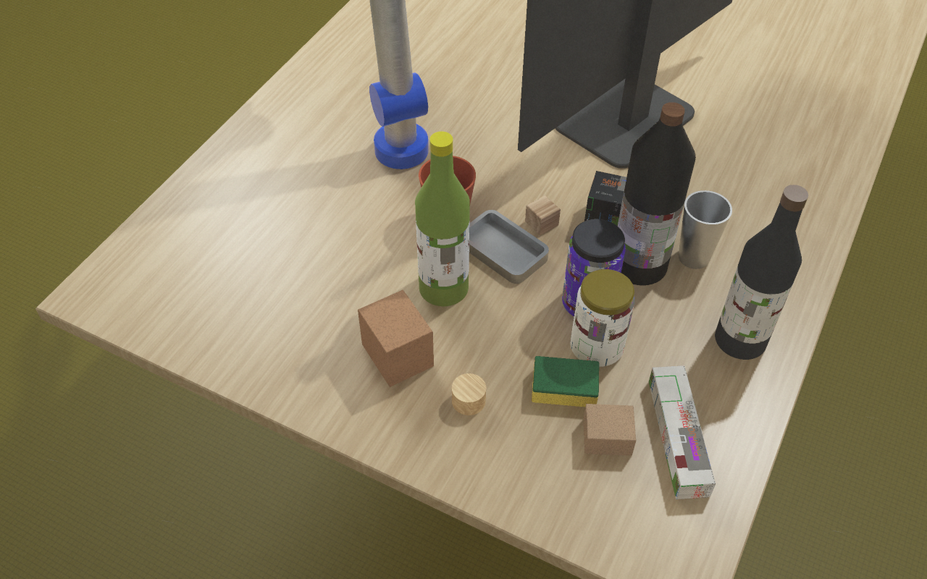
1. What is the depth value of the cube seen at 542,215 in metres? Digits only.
1.54
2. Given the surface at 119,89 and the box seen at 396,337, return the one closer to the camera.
box seen at 396,337
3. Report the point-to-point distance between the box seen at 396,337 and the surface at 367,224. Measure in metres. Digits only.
0.31
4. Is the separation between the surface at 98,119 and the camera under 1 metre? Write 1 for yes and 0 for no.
0
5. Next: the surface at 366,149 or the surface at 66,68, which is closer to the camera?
surface at 366,149
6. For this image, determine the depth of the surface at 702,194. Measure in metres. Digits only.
1.47
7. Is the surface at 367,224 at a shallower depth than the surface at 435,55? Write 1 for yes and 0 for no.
1
